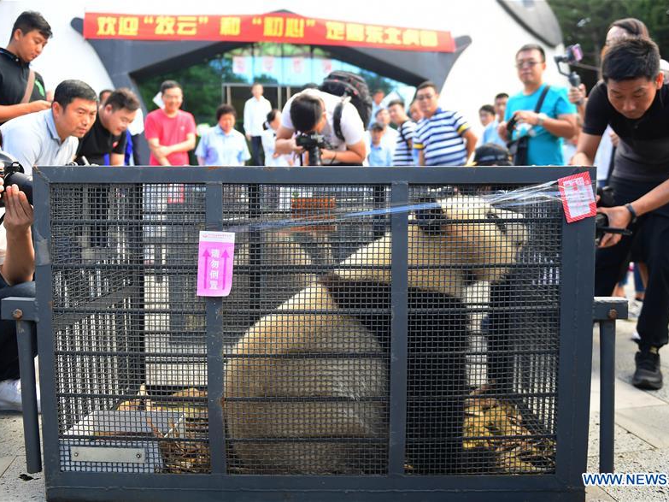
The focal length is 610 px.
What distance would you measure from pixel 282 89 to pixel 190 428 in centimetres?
1528

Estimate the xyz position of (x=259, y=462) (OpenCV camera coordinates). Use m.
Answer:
(-0.26, 0.74, 2.15)

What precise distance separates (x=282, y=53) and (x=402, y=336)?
15.5 m

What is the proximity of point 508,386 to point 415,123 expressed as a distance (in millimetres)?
4143

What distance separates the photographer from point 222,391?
2.06 m

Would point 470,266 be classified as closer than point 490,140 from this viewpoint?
Yes

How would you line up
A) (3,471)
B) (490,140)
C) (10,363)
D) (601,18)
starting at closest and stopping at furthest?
(3,471) → (10,363) → (490,140) → (601,18)

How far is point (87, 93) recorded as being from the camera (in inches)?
141

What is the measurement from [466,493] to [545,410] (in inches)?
15.5

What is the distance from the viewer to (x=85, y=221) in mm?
2031

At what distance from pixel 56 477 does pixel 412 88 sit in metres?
16.2

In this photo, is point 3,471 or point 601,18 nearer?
point 3,471

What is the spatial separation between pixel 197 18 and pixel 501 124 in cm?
1223

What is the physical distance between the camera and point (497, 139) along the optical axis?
6.88 metres

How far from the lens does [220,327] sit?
2.03 meters

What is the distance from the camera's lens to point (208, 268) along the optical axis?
78.9 inches

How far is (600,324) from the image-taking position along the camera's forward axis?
2.17 m

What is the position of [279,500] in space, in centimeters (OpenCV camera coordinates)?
(-19, 86, 212)

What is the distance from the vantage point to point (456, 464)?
2.14m

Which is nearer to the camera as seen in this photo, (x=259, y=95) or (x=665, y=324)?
(x=665, y=324)

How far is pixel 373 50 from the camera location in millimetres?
16128

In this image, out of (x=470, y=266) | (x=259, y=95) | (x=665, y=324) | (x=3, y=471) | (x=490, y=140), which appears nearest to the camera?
(x=470, y=266)

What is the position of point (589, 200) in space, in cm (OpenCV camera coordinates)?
(85, -17, 203)
